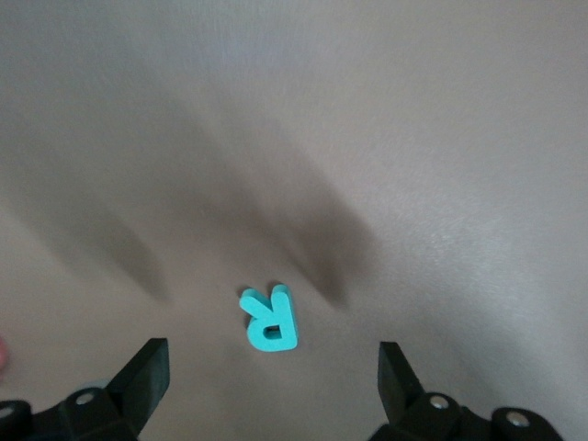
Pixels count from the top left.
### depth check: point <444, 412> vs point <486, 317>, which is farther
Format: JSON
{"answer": "point <486, 317>"}

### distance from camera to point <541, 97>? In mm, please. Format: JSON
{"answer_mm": 156}

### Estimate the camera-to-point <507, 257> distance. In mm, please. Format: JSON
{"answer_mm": 176}

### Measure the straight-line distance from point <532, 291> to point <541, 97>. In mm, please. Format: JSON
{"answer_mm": 94}

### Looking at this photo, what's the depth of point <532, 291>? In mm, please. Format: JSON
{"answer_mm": 180}

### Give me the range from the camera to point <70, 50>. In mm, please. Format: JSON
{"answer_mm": 159}

